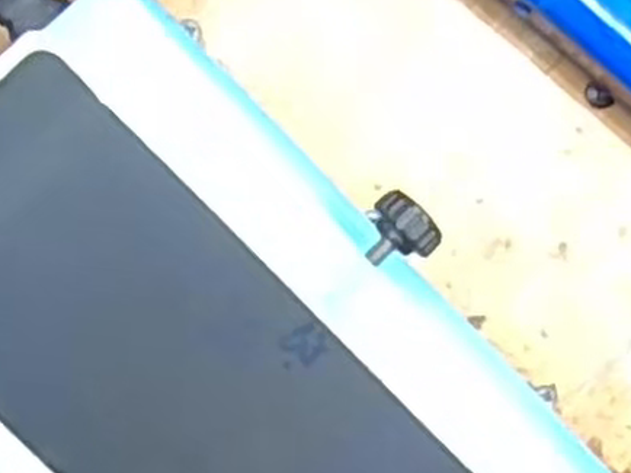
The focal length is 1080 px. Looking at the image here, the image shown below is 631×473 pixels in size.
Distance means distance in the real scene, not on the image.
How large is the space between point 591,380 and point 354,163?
0.117 meters

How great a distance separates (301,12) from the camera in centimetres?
38.2

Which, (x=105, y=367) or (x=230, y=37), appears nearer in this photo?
(x=105, y=367)

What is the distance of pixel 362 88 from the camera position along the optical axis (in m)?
0.387

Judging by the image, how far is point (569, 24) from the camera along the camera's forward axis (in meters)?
0.359

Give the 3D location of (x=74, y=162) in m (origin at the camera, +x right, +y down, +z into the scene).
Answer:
(-0.054, -0.017, 0.243)

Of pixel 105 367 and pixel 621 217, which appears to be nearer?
pixel 105 367

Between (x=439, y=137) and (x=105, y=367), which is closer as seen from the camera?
(x=105, y=367)

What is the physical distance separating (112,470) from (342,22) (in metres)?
0.196

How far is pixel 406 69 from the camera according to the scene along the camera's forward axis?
0.386m

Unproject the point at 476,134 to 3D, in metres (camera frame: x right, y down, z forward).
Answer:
(0.058, -0.037, 0.389)

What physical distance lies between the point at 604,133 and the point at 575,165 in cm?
1.5

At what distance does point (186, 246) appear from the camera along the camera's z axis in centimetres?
24.5

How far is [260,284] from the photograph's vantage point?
24.9 cm

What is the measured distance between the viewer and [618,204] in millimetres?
389

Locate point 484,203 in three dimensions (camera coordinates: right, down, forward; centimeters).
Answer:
(6.1, -1.2, 39.0)

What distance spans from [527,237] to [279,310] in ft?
0.543

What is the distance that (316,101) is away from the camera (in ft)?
1.265

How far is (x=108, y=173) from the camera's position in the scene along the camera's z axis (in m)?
0.243

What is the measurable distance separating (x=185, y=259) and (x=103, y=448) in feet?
0.154

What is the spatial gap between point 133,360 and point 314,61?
170 mm
